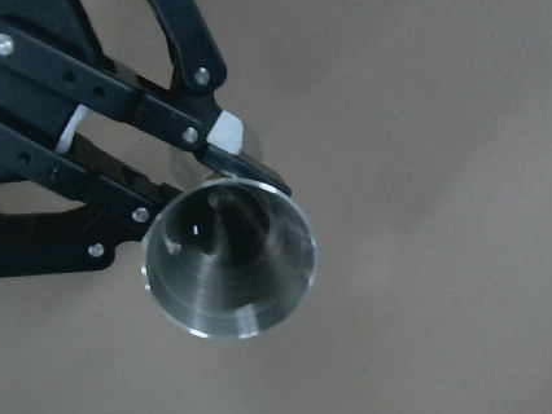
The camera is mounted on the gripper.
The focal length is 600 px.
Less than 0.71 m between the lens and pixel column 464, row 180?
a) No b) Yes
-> b) Yes
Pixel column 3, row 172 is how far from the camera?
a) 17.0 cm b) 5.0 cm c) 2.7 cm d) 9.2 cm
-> a) 17.0 cm
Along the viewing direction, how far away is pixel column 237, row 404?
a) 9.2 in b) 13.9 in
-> b) 13.9 in
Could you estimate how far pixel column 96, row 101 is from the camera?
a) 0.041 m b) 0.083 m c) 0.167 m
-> c) 0.167 m
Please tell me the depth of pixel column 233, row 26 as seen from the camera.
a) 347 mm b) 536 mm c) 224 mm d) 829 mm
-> a) 347 mm
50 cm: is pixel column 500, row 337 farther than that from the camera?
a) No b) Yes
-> a) No
